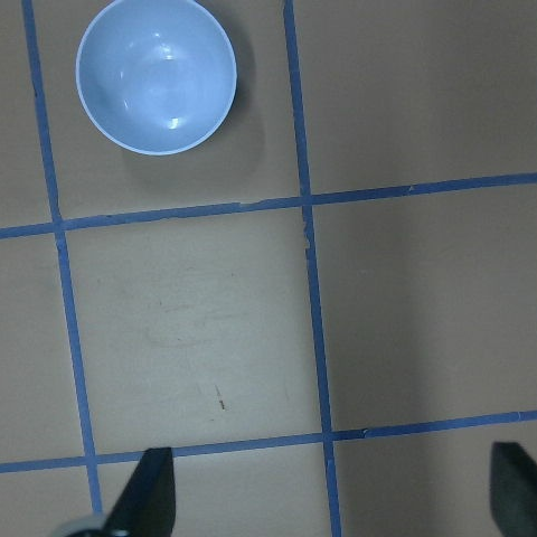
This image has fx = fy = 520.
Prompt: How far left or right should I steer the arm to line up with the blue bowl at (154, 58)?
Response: 13.8 cm left

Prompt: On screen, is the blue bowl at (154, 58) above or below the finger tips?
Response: above

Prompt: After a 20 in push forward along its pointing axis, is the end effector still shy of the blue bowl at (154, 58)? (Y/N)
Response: N

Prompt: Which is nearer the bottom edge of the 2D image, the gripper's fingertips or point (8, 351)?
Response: the gripper's fingertips

